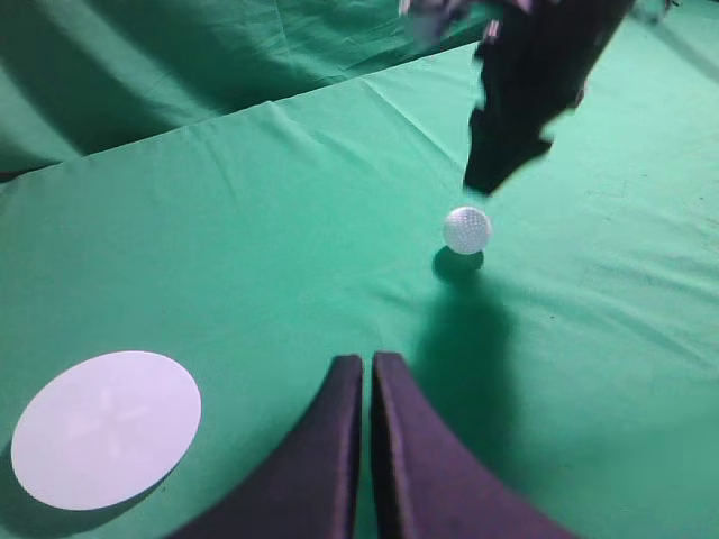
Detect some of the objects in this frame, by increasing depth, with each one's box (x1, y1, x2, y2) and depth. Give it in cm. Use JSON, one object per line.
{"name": "white plate", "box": [11, 351, 201, 510], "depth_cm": 37.5}
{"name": "white golf ball", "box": [444, 207, 492, 255], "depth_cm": 45.1}

